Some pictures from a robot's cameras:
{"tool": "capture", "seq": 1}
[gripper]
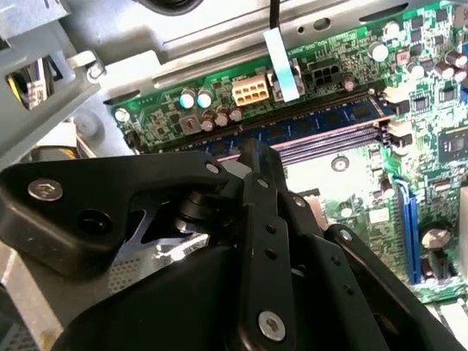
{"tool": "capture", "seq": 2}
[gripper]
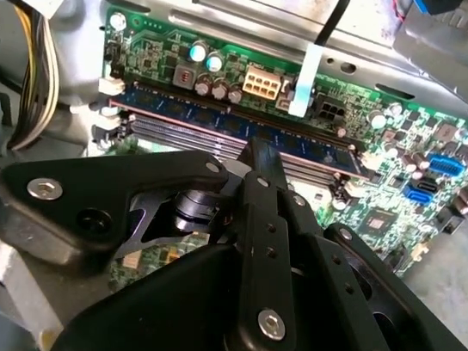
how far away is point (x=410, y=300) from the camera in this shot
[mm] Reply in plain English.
I'd estimate 93 mm.
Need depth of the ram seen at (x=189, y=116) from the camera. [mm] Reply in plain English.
About 172 mm from the camera.
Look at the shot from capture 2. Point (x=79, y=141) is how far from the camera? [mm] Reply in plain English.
The depth is 226 mm.
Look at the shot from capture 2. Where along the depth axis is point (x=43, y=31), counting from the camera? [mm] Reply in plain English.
181 mm or so.
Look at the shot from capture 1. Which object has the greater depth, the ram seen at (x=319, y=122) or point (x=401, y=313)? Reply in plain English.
Looks like the ram seen at (x=319, y=122).
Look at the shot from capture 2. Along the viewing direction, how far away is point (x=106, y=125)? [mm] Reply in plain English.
About 189 mm from the camera.
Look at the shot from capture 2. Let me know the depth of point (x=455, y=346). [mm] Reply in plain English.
81 mm or so.
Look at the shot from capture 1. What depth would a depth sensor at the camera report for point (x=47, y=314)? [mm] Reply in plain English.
62 mm or so.
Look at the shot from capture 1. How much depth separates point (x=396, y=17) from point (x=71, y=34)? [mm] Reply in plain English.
27 mm more distance.
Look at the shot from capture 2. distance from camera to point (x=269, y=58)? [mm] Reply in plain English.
Close to 180 mm.
